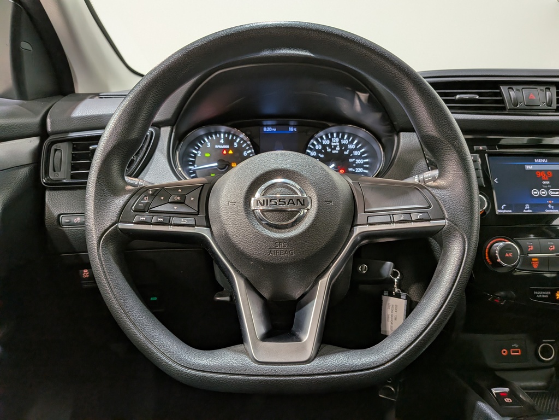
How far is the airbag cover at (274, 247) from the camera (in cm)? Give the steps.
Edge pixels: (280, 150), (280, 300)
Actual span ≈ 14.8 cm
Span in the image = 300 - 150 = 150 px
Focal length ≈ 390 px
Depth = focal length * actual span / span in the image = 390 * 14.8 / 150 = 38.5 cm
